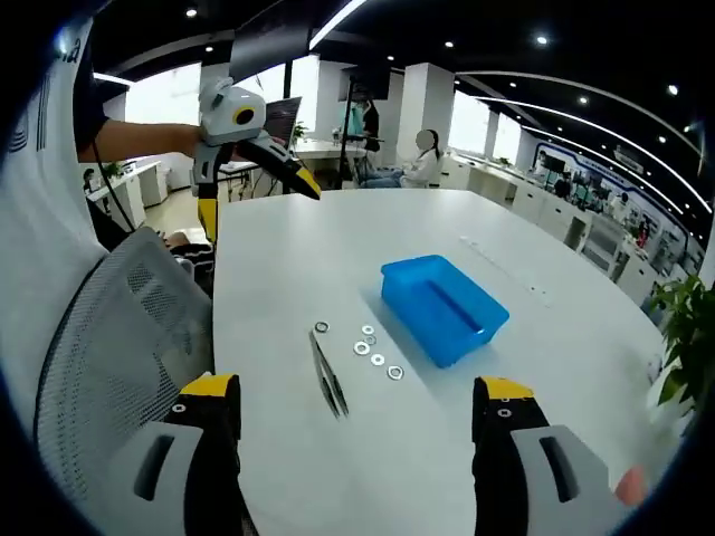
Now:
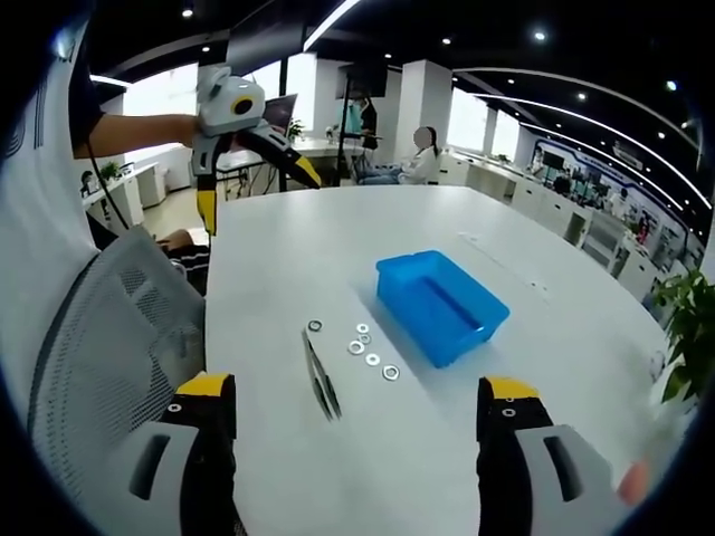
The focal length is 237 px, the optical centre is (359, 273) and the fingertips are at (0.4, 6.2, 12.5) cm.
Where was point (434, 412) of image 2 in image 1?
[436, 412]
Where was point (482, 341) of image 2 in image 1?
[482, 343]
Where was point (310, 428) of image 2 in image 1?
[316, 426]
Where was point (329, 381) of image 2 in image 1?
[336, 380]
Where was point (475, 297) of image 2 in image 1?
[476, 301]
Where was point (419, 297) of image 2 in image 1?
[422, 300]
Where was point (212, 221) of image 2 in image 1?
[214, 230]
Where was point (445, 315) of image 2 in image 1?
[447, 317]
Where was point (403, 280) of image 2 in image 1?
[407, 284]
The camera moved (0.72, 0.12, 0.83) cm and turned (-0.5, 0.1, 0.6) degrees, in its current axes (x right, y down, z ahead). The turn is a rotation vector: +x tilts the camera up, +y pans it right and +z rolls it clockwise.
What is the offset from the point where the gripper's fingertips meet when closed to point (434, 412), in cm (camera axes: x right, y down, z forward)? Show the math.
Same point in image 1: (436, 412)
Lens distortion: too large to triangulate
Depth by eye ≈ 20.7 cm
Right of the camera ≈ 7.7 cm
Down from the camera ≈ 14.5 cm
Offset = (right, down, depth) − fingertips = (7.7, 14.5, 20.7) − (0.4, 6.2, 12.5) = (7.3, 8.3, 8.2) cm
Between the fingers? no
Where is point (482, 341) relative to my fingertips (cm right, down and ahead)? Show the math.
Same point in image 1: (482, 343)
Lens distortion: too large to triangulate
Depth by eye ≈ 27.7 cm
Right of the camera ≈ 16.3 cm
Down from the camera ≈ 9.1 cm
Offset = (right, down, depth) − fingertips = (16.3, 9.1, 27.7) − (0.4, 6.2, 12.5) = (15.9, 2.9, 15.2) cm
Between the fingers? no
